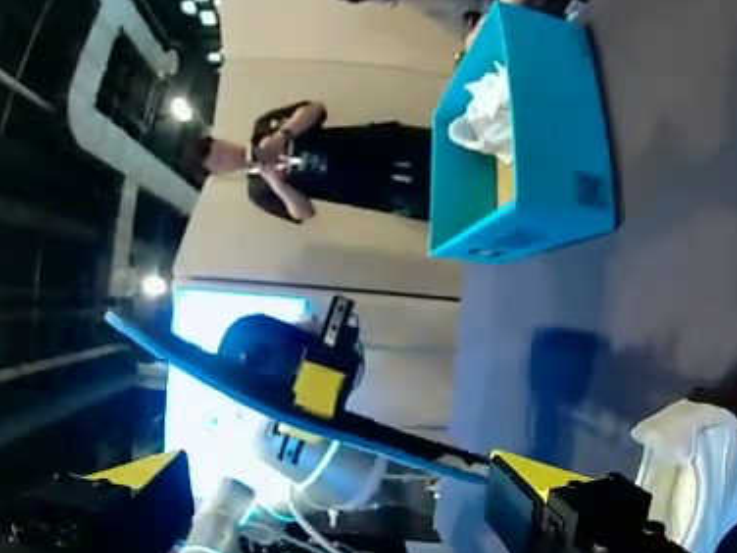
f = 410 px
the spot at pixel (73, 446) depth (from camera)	3.56 m
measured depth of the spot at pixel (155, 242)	5.02 m
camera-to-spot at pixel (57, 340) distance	3.46 m
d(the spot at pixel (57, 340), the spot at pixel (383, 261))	3.72 m
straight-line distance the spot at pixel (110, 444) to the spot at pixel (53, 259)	2.48 m
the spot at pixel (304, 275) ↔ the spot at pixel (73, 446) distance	3.93 m
